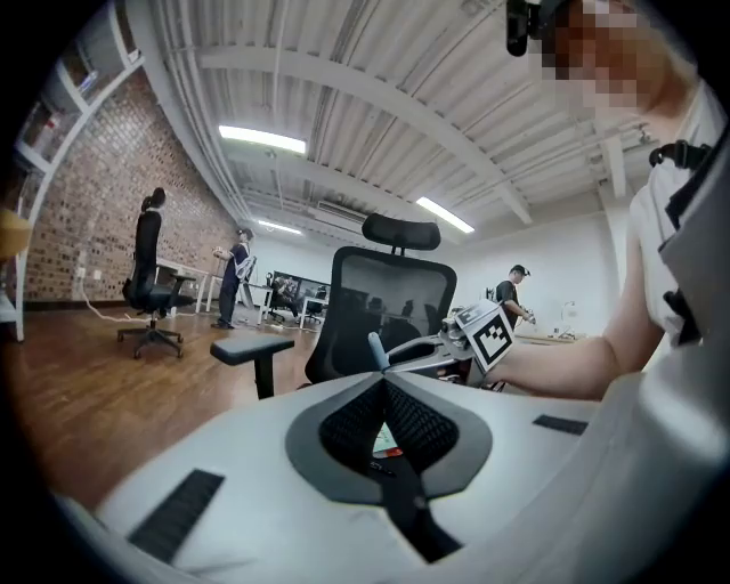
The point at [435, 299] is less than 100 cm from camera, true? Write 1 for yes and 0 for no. 1
